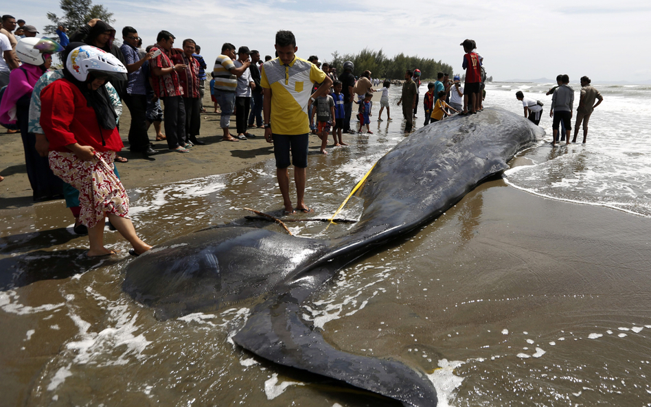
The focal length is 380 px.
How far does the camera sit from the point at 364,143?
10.0 meters

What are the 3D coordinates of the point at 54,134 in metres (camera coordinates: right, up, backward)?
(-2.19, 0.55, -3.04)

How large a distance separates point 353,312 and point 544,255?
1853mm

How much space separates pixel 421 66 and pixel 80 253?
72.2 meters

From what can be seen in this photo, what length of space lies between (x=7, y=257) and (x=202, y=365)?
2.67m

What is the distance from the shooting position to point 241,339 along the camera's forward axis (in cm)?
206

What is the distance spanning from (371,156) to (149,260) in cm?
600

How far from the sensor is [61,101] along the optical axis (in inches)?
119

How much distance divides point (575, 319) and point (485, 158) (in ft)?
10.3

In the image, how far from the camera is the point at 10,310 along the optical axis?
8.69ft

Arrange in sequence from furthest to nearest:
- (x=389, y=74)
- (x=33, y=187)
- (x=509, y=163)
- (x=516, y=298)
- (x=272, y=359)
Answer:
(x=389, y=74) > (x=509, y=163) > (x=33, y=187) > (x=516, y=298) > (x=272, y=359)

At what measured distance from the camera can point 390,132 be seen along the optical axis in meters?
12.2

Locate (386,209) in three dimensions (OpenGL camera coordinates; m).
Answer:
(0.57, -0.06, -3.49)

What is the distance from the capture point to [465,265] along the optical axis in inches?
122

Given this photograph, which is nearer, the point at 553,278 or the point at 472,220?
the point at 553,278

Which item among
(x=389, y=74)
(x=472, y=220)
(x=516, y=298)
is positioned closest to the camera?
(x=516, y=298)

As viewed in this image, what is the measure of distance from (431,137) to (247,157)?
3891 millimetres

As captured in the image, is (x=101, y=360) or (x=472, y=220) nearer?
(x=101, y=360)

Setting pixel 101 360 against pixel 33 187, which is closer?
pixel 101 360

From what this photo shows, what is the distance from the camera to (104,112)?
131 inches

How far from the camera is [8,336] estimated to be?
7.68ft

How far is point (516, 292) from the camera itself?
8.84ft

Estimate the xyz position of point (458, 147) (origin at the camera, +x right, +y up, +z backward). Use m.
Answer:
(1.78, 0.76, -5.06)
